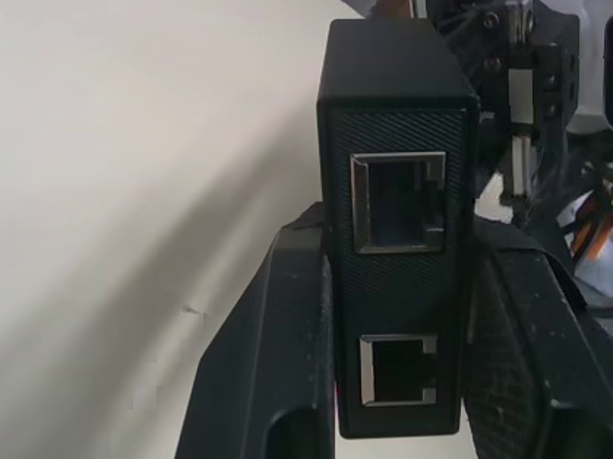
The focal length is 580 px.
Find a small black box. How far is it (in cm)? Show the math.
Location: (397, 101)
Endpoints: (325, 228), (470, 228)
Size in pixels = 470 - 325 = 145 px
True size ~ 2.0 cm
Depth = focal length * true size / size in pixels = 580 * 2.0 / 145 = 8.0 cm
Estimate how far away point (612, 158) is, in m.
0.278
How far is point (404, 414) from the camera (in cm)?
9.0
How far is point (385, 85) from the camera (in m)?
0.079
